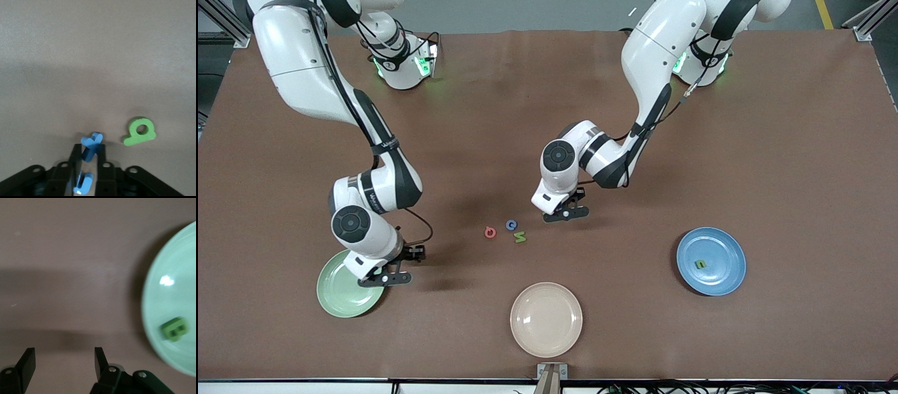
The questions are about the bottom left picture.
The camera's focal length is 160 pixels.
How far does the camera sit from the mint green plate at 176,292, in millimetres? Digits only.
Answer: 200
Do you know how wide the green letter at 174,329 is, in millimetres? Digits only.
Answer: 34
What's the depth to the green letter at 174,329, in millimetres? Digits only.
Answer: 200
